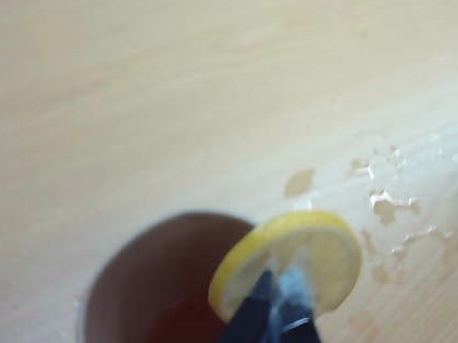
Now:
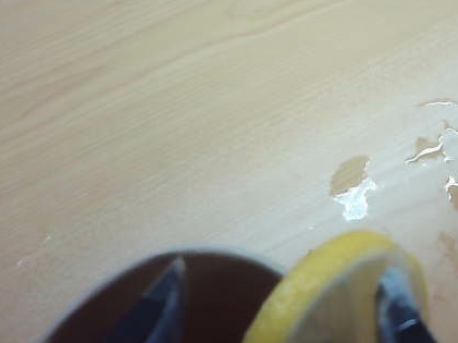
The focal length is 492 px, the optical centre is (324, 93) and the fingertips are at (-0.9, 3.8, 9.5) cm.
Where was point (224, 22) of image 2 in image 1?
[211, 54]
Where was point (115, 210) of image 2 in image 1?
[116, 194]
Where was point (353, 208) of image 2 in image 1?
[300, 206]
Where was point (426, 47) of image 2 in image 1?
[367, 92]
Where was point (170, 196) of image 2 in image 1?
[162, 186]
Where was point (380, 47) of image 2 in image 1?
[332, 87]
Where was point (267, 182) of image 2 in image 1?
[237, 182]
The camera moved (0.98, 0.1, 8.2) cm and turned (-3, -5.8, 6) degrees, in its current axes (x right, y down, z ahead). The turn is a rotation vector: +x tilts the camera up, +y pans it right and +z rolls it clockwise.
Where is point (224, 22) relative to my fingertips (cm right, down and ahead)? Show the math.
Same point in image 1: (211, 54)
Lens distortion: small
With the camera's turn undone = (211, 54) rotated by (3, 5.8, -6) degrees = (257, 38)
Parallax in x = 257 − 224 = 33 px
Pixels from centre = 257 − 324 = -67 px
Depth = (focal length × move right − pixels from centre × move ahead) ÷ parallax = (492 × 0.98 − (-67) × 8.2) ÷ 33 = (482.16 − (-549.4)) ÷ 33 = 1031.56 ÷ 33 = 31.3 cm
Right of the camera = (x − centre x) × depth ÷ focal length = (224 − 324) × 31.3 ÷ 492 = -6.4 cm
Down from the camera = (y − centre y) × depth ÷ focal length = (22 − 93) × 31.3 ÷ 492 = -4.5 cm
Offset = (right, down, depth) − fingertips = (-6.4, -4.5, 31.3) − (-0.9, 3.8, 9.5) = (-5.5, -8.3, 21.8) cm
Is that point where the fingertips would close? no
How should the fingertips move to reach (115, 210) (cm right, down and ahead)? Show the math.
Same point in image 1: (116, 194)
Lens distortion: small
With the camera's turn undone = (116, 194) rotated by (3, 5.8, -6) degrees = (184, 182)
Parallax in x = 184 − 115 = 69 px
Pixels from centre = 184 − 324 = -140 px
Depth = (focal length × move right − pixels from centre × move ahead) ÷ parallax = (492 × 0.98 − (-140) × 8.2) ÷ 69 = (482.16 − (-1148)) ÷ 69 = 1630.16 ÷ 69 = 23.6 cm
Right of the camera = (x − centre x) × depth ÷ focal length = (115 − 324) × 23.6 ÷ 492 = -10.0 cm
Down from the camera = (y − centre y) × depth ÷ focal length = (210 − 93) × 23.6 ÷ 492 = 5.6 cm
Offset = (right, down, depth) − fingertips = (-10.0, 5.6, 23.6) − (-0.9, 3.8, 9.5) = (-9.1, 1.8, 14.1) cm
Is that point where the fingertips would close? no
